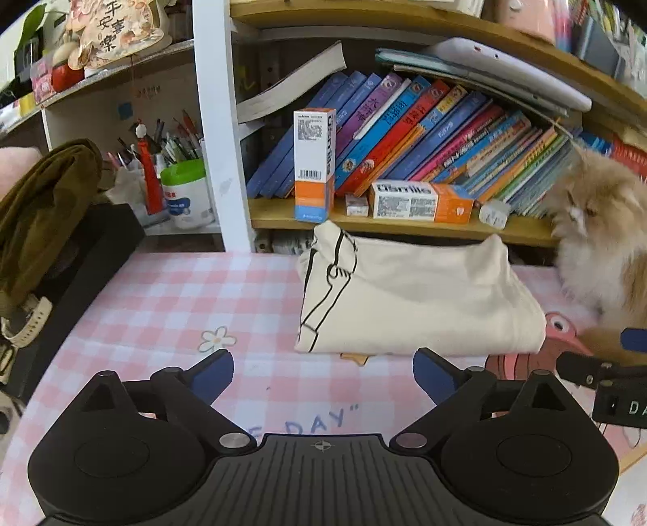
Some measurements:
camera distance difference the spot at (243, 186) vs the spot at (445, 321) - 5 inches
the spot at (243, 186) to the spot at (445, 321) straight line - 11 inches
the spot at (212, 330) → the spot at (356, 256) length - 7 inches
the spot at (325, 335) distance from lens - 10 inches
